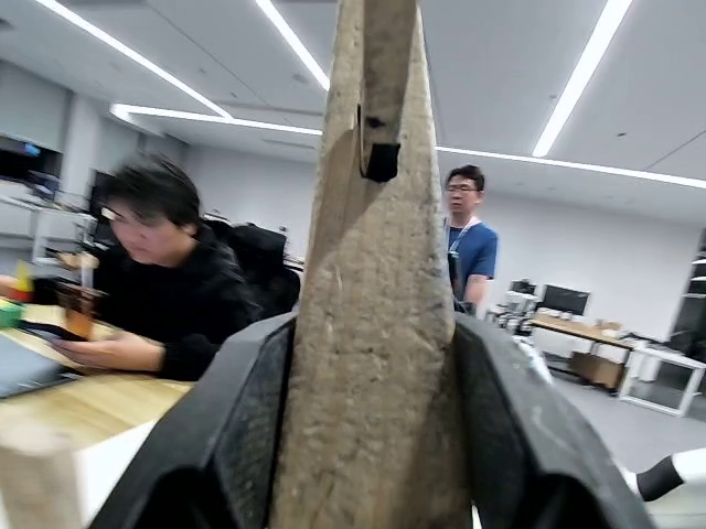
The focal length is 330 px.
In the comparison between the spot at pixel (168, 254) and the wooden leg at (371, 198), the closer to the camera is the wooden leg at (371, 198).
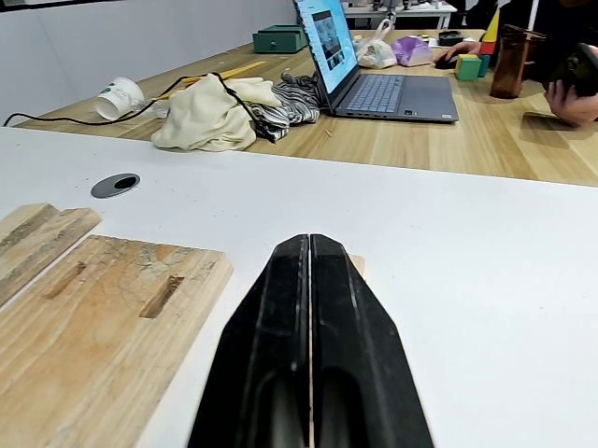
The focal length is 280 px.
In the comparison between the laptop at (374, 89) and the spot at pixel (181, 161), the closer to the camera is the spot at pixel (181, 161).
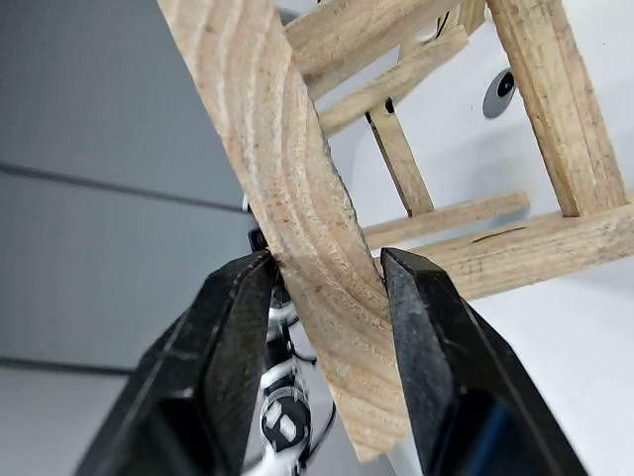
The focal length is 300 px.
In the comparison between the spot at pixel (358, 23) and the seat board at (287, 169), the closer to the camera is the seat board at (287, 169).
